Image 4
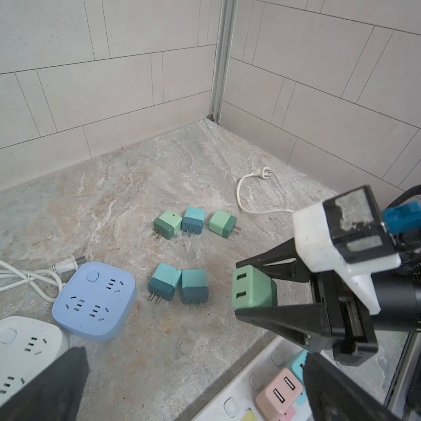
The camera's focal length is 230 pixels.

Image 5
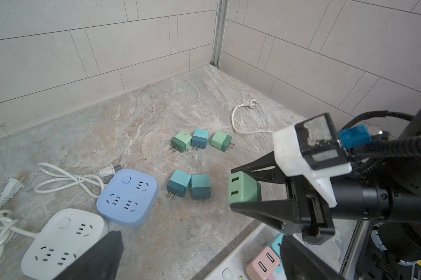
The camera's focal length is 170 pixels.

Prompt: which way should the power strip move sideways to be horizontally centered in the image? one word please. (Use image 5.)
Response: right

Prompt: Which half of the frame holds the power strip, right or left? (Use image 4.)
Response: left

